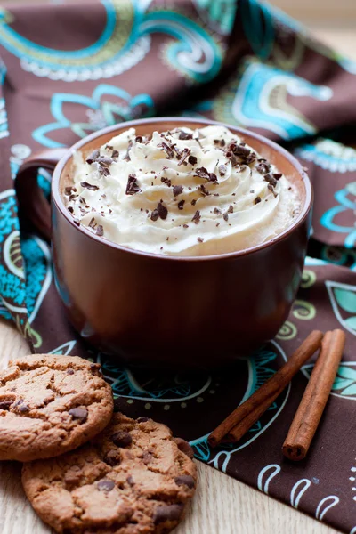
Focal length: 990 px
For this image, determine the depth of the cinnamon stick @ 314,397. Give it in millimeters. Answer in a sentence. I'd say 406mm.
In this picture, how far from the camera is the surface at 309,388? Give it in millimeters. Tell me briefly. 412mm, roughly.
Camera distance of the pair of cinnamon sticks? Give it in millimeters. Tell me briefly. 411mm from the camera.
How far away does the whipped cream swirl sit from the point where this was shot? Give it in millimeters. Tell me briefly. 394mm, roughly.
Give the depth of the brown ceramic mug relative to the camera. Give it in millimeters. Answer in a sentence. I'd estimate 377mm.
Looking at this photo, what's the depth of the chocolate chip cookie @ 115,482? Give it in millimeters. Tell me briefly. Roughly 362mm from the viewpoint.
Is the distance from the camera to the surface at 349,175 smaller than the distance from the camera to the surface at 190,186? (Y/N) N.
